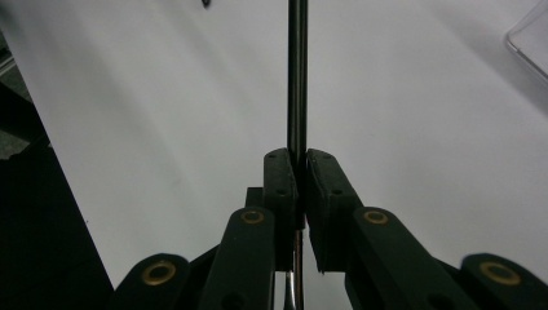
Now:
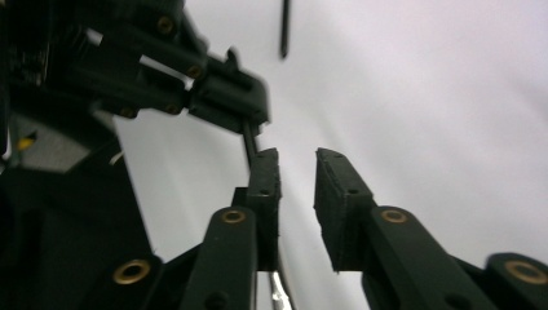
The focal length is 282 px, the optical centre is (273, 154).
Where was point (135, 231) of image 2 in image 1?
[71, 211]
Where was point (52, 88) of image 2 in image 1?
moved
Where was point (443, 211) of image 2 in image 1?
[373, 143]
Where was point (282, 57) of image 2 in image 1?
[204, 7]
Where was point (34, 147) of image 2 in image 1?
out of view
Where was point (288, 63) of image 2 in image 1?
[212, 13]
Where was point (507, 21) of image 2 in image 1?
out of view
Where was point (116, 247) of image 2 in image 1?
[51, 229]
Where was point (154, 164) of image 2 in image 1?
[78, 135]
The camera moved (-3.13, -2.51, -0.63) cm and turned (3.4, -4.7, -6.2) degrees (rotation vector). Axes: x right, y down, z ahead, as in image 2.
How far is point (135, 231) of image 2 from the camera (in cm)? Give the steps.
Same point in image 1: (71, 211)
Lens distortion: small
With the camera's turn undone = (71, 211) rotated by (-3.4, 4.7, 6.2) degrees = (97, 205)
Shift in x = 97 - 135 = -38 px
Pixels from centre = 97 - 273 = -176 px
Depth = (focal length × move right - pixels from centre × move ahead) / shift = (282 × (-3.13) - (-176) × (-0.63)) / (-38) = (-882.66 - 110.88) / (-38) = -993.54 / (-38) = 26.1 cm
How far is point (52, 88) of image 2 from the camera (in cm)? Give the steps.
Same point in image 1: it moved, so can't triangulate
Depth by eye ≈ 11.6 cm
